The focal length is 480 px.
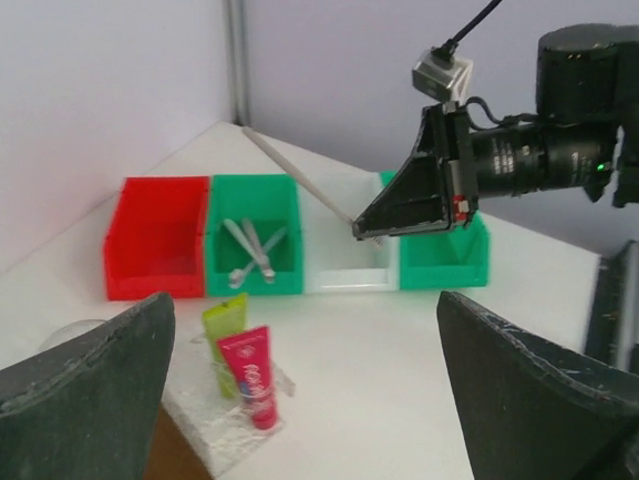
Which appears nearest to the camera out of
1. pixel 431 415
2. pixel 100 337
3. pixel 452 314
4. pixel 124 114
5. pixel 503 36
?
pixel 100 337

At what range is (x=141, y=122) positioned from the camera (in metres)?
0.748

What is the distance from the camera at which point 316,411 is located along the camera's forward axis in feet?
1.678

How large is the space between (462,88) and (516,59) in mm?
336

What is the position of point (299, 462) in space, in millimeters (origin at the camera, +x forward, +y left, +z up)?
(472, 20, -223)

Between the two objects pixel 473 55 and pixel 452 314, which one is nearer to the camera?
pixel 452 314

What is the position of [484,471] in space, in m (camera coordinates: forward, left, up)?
(0.112, -0.039, -0.055)

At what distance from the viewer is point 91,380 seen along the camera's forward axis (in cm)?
9.1

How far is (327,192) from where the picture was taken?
0.728m

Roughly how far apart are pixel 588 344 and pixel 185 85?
72.1 centimetres

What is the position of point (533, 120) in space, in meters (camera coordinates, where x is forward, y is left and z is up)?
(0.375, -0.167, 0.094)

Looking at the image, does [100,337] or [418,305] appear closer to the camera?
[100,337]

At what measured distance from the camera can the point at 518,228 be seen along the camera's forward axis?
2.454 ft

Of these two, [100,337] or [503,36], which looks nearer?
[100,337]

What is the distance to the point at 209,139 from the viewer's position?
2.899 ft

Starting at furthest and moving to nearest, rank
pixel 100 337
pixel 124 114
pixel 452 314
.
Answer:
pixel 124 114 > pixel 452 314 > pixel 100 337

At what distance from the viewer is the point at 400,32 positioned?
28.67 inches

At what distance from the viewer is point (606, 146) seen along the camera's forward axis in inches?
14.10

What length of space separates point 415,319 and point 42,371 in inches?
21.96

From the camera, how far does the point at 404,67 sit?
0.754 metres

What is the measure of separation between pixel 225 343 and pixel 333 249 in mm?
315

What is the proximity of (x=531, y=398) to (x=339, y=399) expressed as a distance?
461 millimetres

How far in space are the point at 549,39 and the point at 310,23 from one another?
1.723ft
